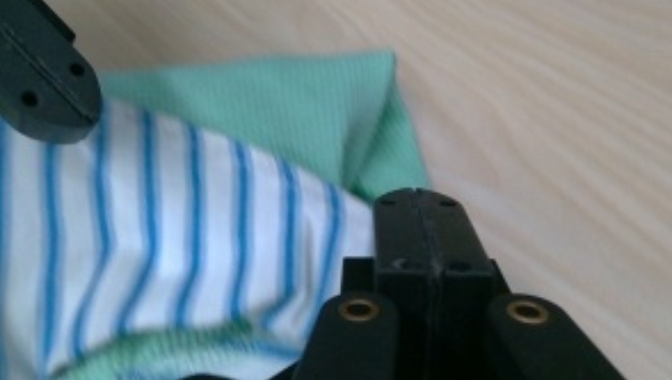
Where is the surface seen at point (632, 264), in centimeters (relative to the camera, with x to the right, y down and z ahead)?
(9.9, 2.5, 15.9)

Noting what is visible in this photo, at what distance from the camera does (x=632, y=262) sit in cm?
16.0

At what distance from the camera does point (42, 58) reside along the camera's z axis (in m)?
0.11

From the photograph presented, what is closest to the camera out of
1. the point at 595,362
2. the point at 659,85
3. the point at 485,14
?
the point at 595,362

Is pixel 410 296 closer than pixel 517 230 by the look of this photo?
Yes

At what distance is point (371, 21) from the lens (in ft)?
0.71

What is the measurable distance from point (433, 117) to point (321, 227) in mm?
75

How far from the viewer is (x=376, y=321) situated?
0.204 ft

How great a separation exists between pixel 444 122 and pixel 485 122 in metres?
0.02

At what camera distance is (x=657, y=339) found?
0.484ft

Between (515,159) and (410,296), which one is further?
(515,159)

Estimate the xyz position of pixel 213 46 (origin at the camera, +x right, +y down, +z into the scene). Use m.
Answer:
(-0.052, -0.061, 0.217)

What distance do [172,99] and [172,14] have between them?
0.274 ft

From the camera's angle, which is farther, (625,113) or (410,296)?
(625,113)

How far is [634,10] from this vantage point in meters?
0.21

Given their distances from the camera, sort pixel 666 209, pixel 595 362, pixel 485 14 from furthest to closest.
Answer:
1. pixel 485 14
2. pixel 666 209
3. pixel 595 362

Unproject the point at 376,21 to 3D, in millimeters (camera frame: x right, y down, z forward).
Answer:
(18, -74, 218)

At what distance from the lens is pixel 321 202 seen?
0.14 meters

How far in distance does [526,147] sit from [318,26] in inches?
4.06

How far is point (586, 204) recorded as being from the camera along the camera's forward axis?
0.559 ft

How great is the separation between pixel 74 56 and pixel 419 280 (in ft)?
0.30

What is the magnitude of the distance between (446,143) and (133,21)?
5.92 inches

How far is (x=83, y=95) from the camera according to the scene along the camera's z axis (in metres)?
0.11
